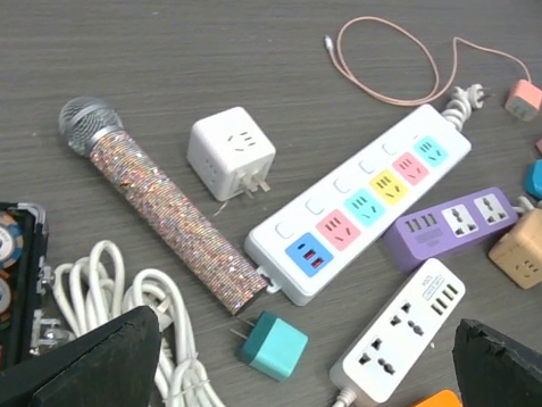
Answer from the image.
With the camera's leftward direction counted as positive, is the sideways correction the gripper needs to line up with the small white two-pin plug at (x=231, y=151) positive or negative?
positive
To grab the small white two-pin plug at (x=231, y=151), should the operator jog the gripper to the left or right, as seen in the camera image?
left
